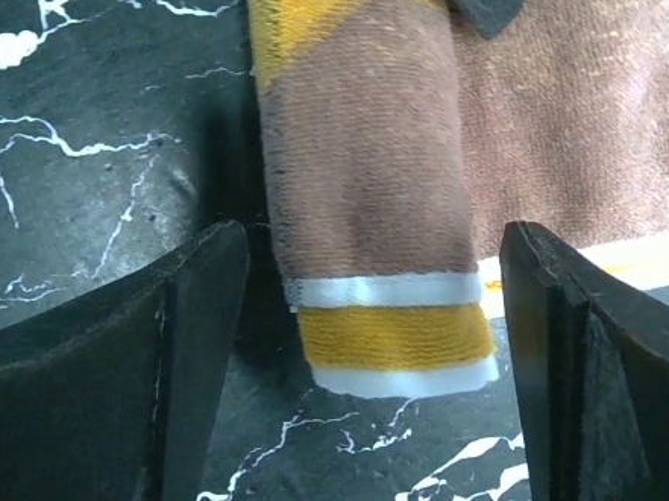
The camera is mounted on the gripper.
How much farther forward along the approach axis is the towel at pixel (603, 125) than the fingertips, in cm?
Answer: 3.7 centimetres
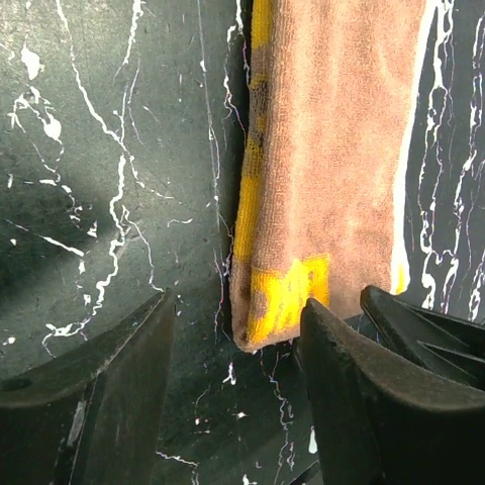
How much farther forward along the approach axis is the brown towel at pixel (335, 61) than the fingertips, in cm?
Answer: 12.3 centimetres
